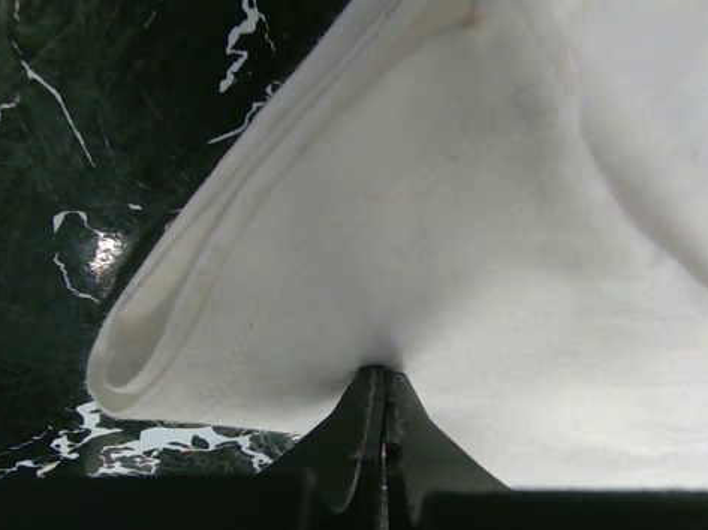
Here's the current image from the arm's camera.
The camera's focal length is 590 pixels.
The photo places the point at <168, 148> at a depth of 9.5 centimetres.
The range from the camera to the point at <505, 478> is 20.0 centimetres.
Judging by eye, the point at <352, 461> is 8.3 centimetres from the camera.
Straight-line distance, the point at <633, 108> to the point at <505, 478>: 14.2 centimetres.
